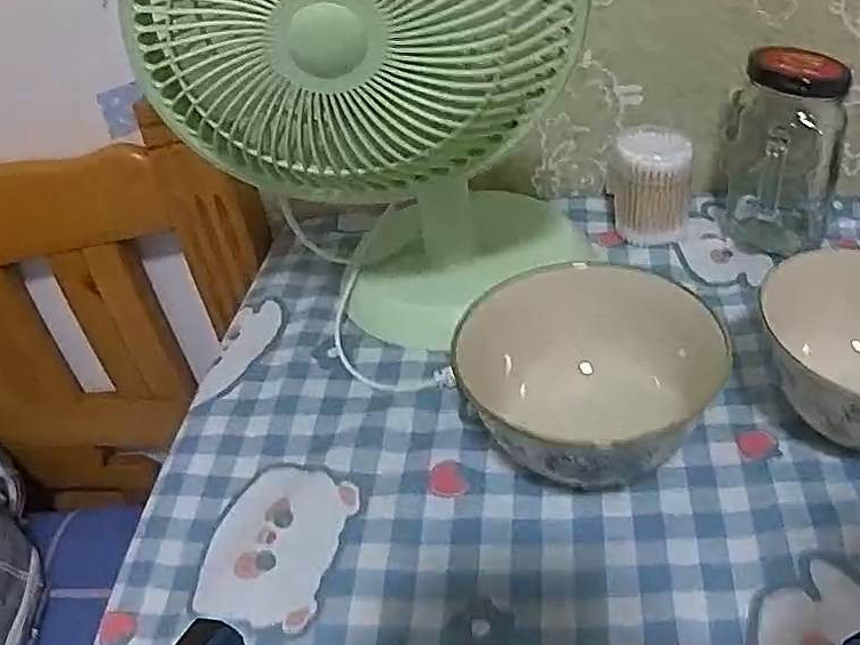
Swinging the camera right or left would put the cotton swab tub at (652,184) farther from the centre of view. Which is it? left
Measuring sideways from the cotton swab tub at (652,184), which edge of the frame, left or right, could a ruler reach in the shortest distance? right
